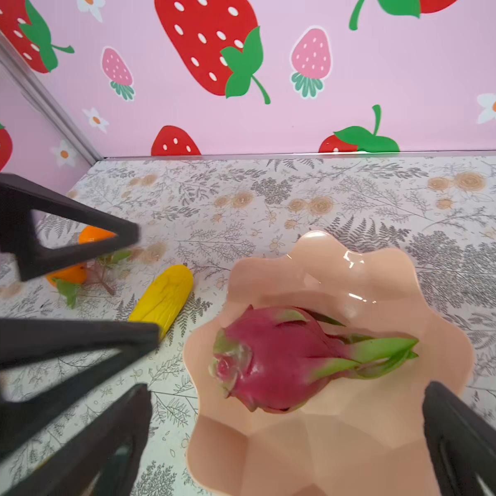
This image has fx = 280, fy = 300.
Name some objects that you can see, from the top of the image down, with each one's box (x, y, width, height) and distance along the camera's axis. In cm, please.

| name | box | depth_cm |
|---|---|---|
| pink dragon fruit | [291, 27, 41, 71] | 43.7 |
| pink dragon fruit | [102, 47, 33, 54] | 55.9 |
| beige scalloped bowl | [184, 231, 290, 265] | 24.5 |
| pink dragon fruit | [210, 306, 208, 107] | 22.5 |

